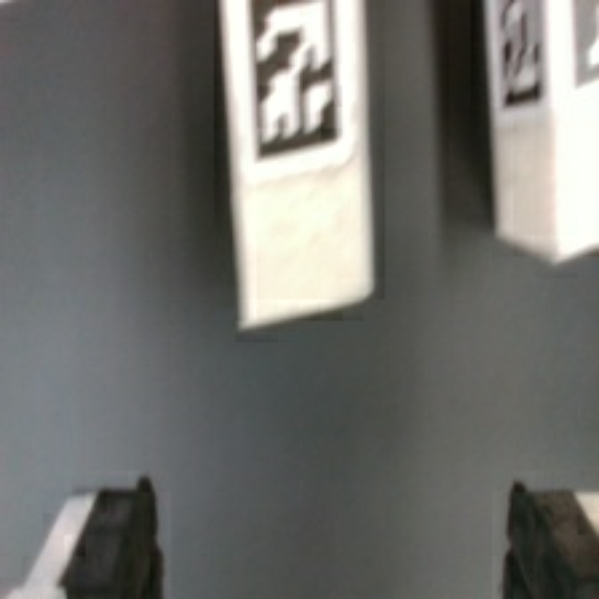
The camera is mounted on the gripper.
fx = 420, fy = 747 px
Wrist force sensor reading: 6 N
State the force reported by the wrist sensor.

6 N

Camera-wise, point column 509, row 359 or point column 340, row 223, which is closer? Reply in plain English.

The closer one is point column 340, row 223.

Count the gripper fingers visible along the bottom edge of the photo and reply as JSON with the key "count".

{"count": 2}

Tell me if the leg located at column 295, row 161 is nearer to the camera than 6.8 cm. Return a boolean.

False

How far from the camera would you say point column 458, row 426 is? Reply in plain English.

It's about 14.0 cm away.

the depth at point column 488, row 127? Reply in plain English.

That's 13.1 cm.

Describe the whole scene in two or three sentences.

White block-like pieces bearing black-and-white square markers extend into view from the top and the upper right, over a plain dark grey surface. The dark tips of a gripper show at the bottom left and bottom right corners, with empty surface between them.

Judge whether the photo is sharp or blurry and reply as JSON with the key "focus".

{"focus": "blurry"}

